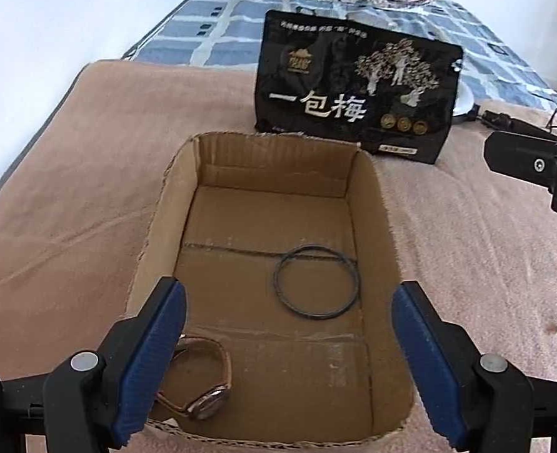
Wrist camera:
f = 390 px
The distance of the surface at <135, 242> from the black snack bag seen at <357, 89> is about 29.1 cm.
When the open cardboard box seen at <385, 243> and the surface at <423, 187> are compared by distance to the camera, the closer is the open cardboard box seen at <385, 243>.
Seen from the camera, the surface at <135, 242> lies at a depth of 33.0 cm.
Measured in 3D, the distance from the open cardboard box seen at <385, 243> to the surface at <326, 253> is 6.5 cm.
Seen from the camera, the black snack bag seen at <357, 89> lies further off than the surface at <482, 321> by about 11.6 cm.
